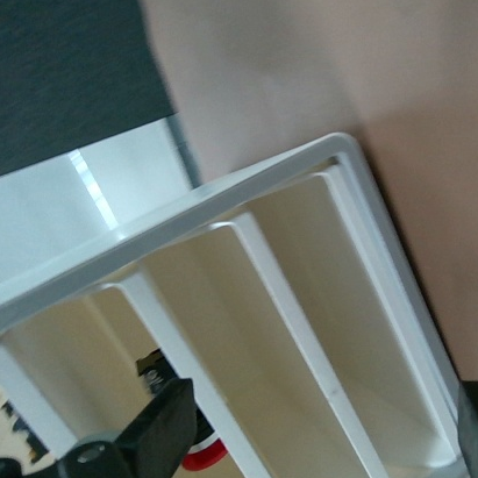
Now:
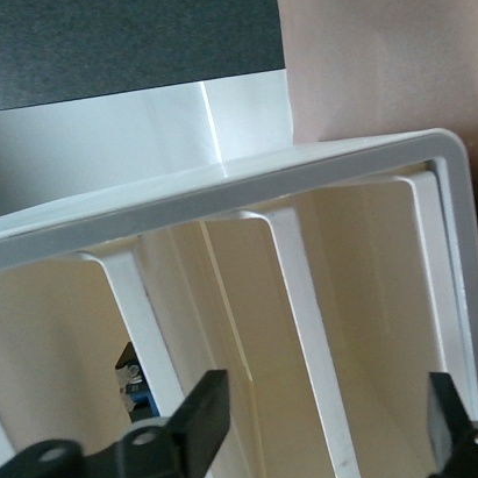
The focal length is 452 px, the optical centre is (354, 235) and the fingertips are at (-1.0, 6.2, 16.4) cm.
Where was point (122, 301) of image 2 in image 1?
[145, 313]
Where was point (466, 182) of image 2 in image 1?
[364, 165]
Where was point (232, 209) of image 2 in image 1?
[205, 223]
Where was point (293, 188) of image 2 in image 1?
[245, 198]
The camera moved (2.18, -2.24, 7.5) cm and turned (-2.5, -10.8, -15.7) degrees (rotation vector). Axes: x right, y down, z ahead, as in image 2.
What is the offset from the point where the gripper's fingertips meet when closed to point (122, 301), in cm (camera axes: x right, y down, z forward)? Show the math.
Same point in image 1: (145, 313)
Lens distortion: small
Without the rotation = (145, 313) rotated by (2.5, 10.8, 15.7) degrees = (231, 244)
Shift in x = 231 − 122 = 109 px
Pixels from centre = 231 − 354 = -123 px
Depth = (focal length × move right − pixels from centre × move ahead) / shift = (452 × 2.18 − (-123) × 7.5) / 109 = (985.36 − (-922.5)) / 109 = 1907.86 / 109 = 17.5 cm
Right of the camera = (x − centre x) × depth / focal length = (122 − 354) × 17.5 / 452 = -9.0 cm
Down from the camera = (y − centre y) × depth / focal length = (301 − 235) × 17.5 / 452 = 2.6 cm
Offset = (right, down, depth) − fingertips = (-9.0, 2.6, 17.5) − (-1.0, 6.2, 16.4) = (-8.0, -3.6, 1.1) cm
Between the fingers? no
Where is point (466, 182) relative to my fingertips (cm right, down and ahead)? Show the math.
Same point in image 1: (364, 165)
Lens distortion: small
Without the rotation = (364, 165) rotated by (2.5, 10.8, 15.7) degrees = (472, 160)
Shift in y = 160 − 182 = -22 px
Pixels from centre = 160 − 235 = -75 px
Depth = (focal length × move down − pixels from centre × move ahead) / shift = (452 × (-2.24) − (-75) × 7.5) / (-22) = (-1012.48 − (-562.5)) / (-22) = -449.98 / (-22) = 20.5 cm
Right of the camera = (x − centre x) × depth / focal length = (466 − 354) × 20.5 / 452 = 5.1 cm
Down from the camera = (y − centre y) × depth / focal length = (182 − 235) × 20.5 / 452 = -2.4 cm
Offset = (right, down, depth) − fingertips = (5.1, -2.4, 20.5) − (-1.0, 6.2, 16.4) = (6.1, -8.6, 4.1) cm
Between the fingers? no
